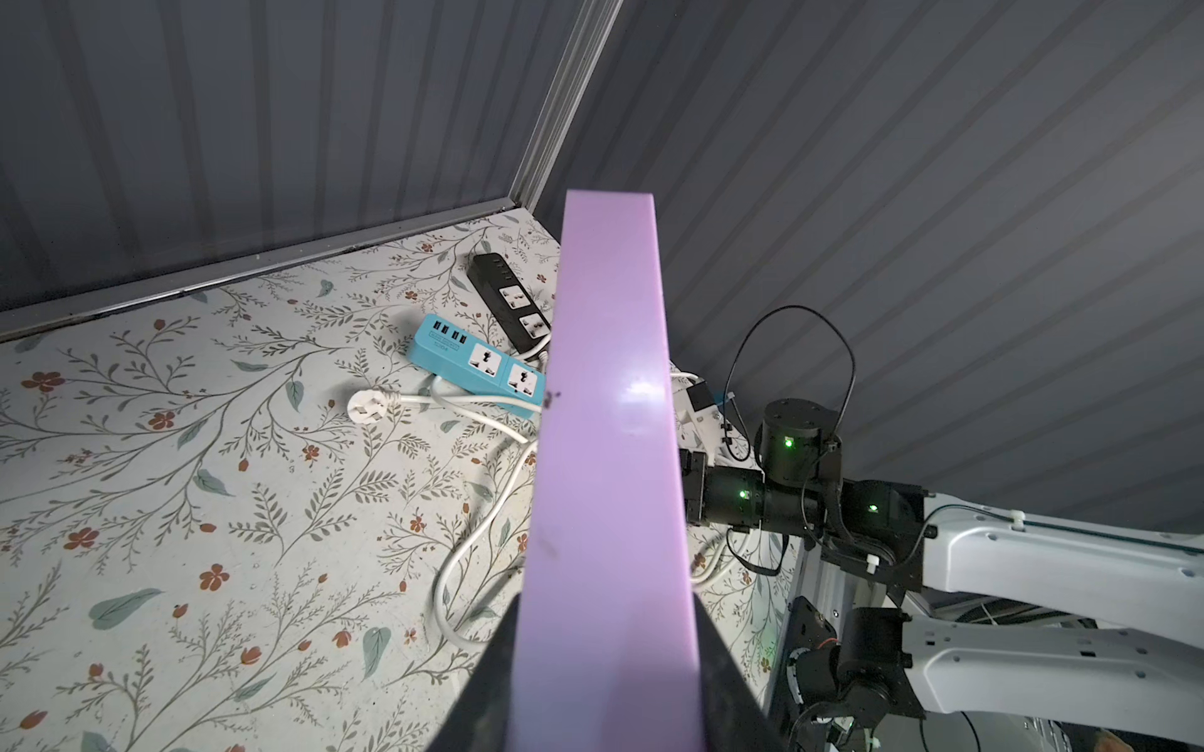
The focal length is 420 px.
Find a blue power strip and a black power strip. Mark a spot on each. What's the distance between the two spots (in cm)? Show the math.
Blue power strip: at (461, 358), depth ≈ 47.6 cm
Black power strip: at (503, 293), depth ≈ 57.7 cm
Offset in the image plane ≈ 9.0 cm
Depth offset = 57.7 - 47.6 = 10.1 cm
Total distance = √(offset in the image plane² + depth offset²) = √(9.0² + 10.1²) = 13.5 cm
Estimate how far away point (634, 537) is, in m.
0.08
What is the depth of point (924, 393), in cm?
59.1
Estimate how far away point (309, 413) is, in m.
0.40
